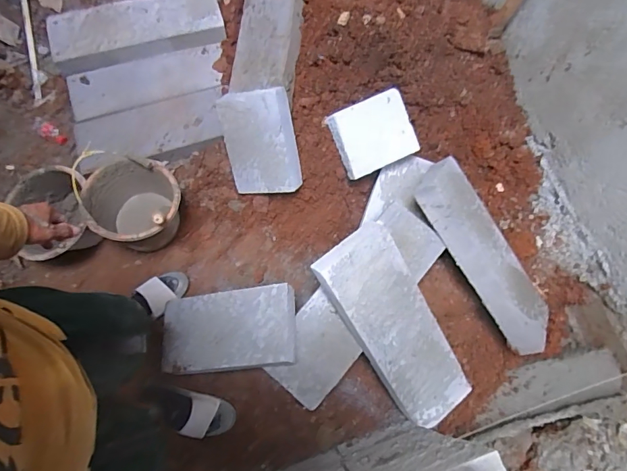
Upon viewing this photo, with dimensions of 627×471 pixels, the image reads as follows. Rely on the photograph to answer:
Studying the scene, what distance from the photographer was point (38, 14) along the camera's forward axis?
65.48 inches

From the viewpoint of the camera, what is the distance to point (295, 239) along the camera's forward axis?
1.382 meters

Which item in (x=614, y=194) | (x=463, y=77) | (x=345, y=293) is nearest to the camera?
(x=345, y=293)

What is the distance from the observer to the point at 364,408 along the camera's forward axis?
1.264m

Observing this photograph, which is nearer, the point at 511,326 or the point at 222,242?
the point at 511,326

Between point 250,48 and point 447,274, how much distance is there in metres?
0.950

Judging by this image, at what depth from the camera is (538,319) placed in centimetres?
127.2

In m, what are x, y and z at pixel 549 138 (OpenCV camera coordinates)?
(0.753, -0.312, 1.387)

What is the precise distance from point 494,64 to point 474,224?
1.957 feet

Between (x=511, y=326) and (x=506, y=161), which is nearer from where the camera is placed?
(x=511, y=326)

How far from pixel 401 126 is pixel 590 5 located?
1.857 feet

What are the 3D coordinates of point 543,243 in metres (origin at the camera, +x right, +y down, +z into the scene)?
(0.729, 0.025, 1.379)

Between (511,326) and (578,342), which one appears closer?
(511,326)

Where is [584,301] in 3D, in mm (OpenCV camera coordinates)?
(883, 215, 1427)

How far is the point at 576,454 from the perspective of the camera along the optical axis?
123.5cm

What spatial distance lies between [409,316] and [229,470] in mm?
646

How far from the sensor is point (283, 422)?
4.024 feet

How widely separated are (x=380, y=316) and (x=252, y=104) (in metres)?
0.674

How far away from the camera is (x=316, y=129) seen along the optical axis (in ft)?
4.197

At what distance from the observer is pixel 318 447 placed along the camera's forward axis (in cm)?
120.3

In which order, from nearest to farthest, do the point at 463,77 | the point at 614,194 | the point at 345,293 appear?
the point at 345,293 → the point at 614,194 → the point at 463,77

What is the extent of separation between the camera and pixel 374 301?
106.4cm

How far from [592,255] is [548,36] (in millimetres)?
672
